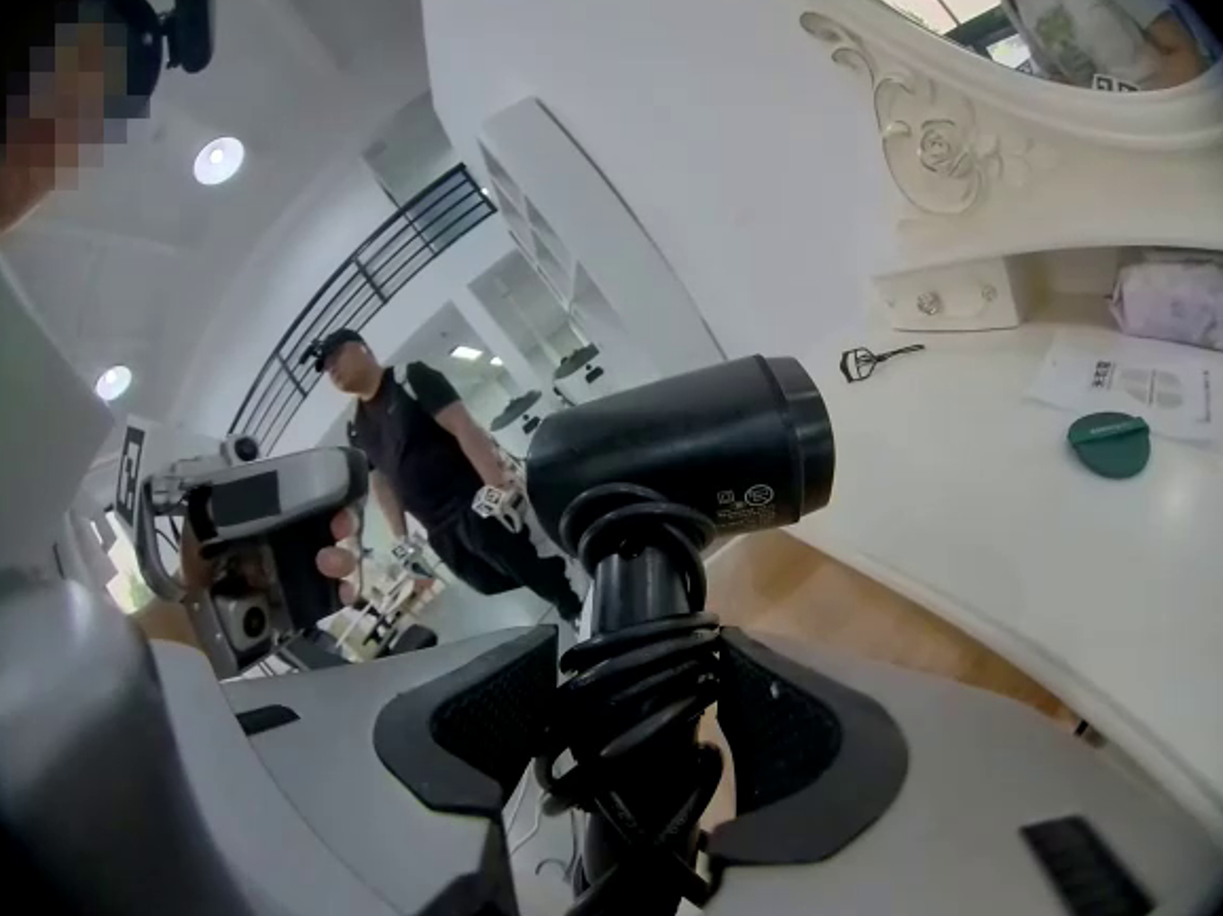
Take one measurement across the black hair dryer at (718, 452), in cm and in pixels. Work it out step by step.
Actual size ≈ 12.1 cm
Edge pixels: (531, 498), (831, 425)
Size in the image = √((831 - 531)² + (498 - 425)²) = 309 px
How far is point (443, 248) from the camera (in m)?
2.438
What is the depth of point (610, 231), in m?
0.931
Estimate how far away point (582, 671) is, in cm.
9.2
